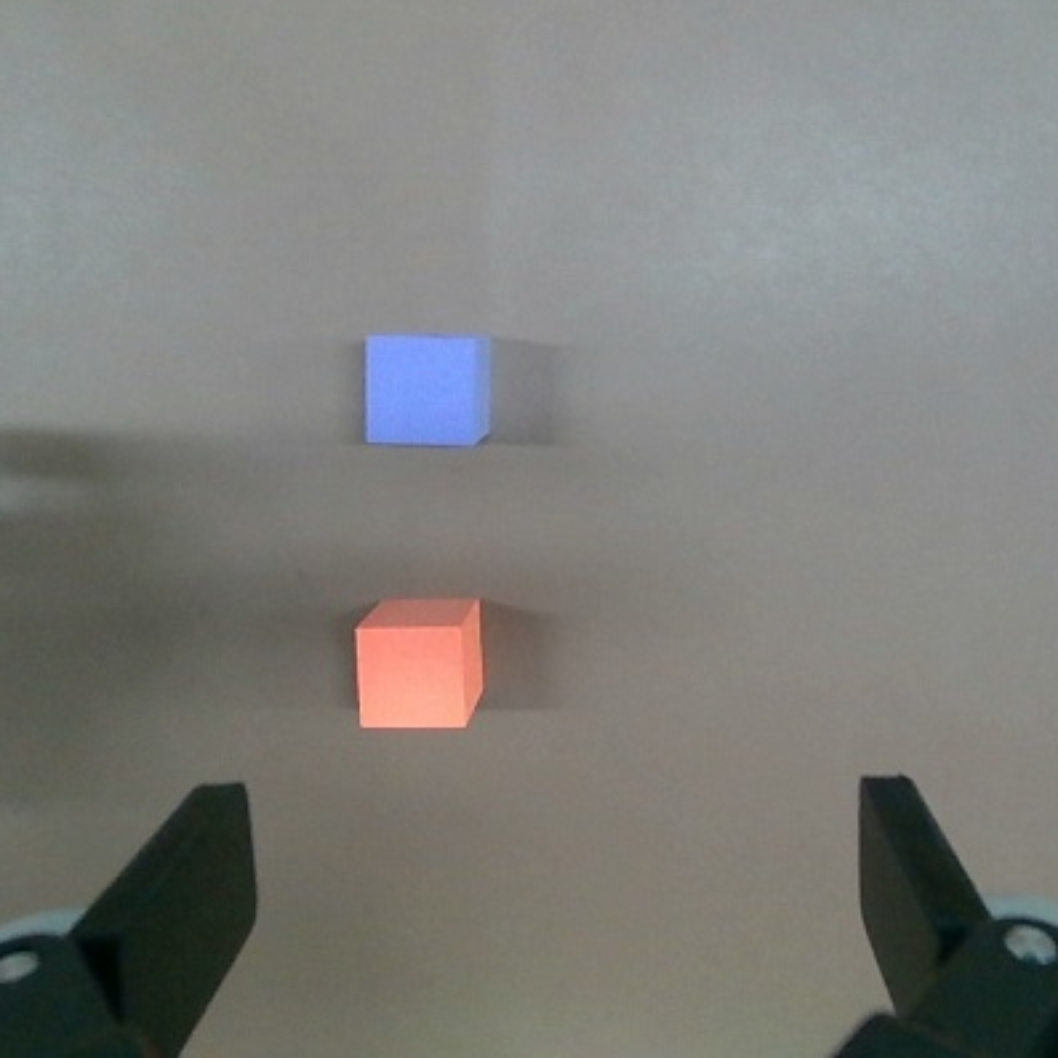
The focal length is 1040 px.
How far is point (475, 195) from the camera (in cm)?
62.3
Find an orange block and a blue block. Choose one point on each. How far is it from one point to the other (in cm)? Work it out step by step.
Orange block: at (419, 646), depth ≈ 59.1 cm
Blue block: at (425, 385), depth ≈ 57.4 cm
Difference across the image ≈ 14.9 cm
Depth difference = 59.1 − 57.4 = 1.7 cm
Straight-line distance = √(difference across the image² + depth difference²) = √(14.9² + 1.7²) = 15.0 cm
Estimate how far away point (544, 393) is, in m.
0.636
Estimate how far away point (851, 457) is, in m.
0.633
